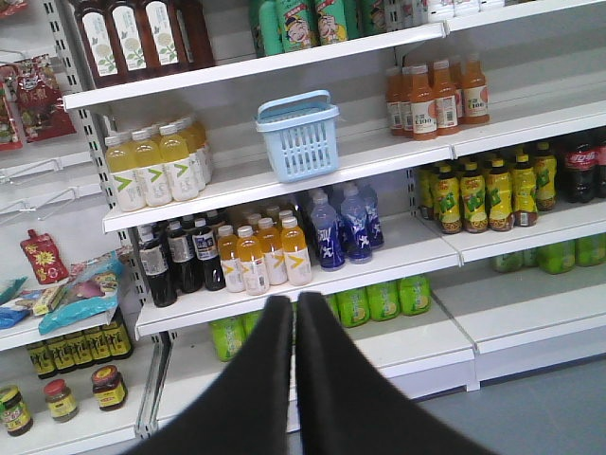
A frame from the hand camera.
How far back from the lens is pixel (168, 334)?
The depth is 160.0 cm.

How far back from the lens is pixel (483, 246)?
The depth is 119.5 cm.

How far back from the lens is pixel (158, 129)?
The depth is 119.9 cm.

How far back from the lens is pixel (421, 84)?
The depth is 126.4 cm.

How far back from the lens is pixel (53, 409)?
The depth is 129.0 cm.

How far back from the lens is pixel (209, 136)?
The depth is 146.1 cm.

